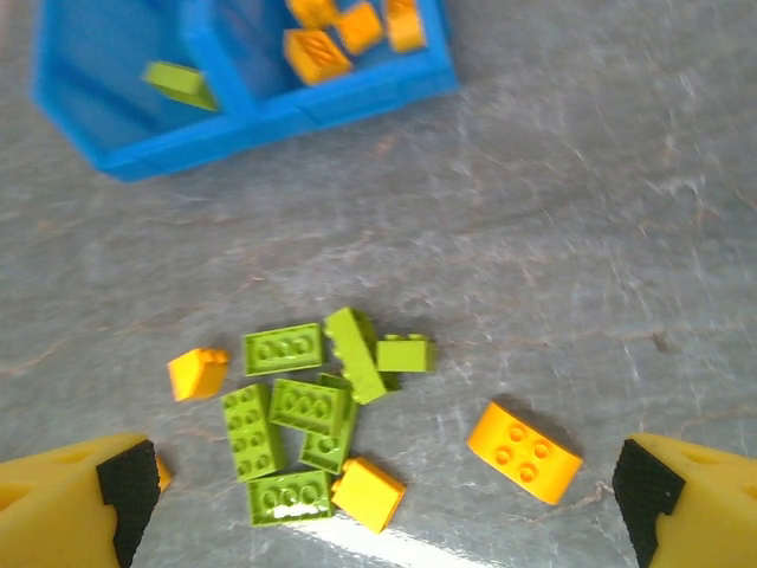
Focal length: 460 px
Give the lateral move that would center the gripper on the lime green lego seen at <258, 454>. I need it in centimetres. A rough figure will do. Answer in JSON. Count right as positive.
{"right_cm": -9}
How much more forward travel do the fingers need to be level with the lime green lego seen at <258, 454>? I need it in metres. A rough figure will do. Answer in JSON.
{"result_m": 0.17}
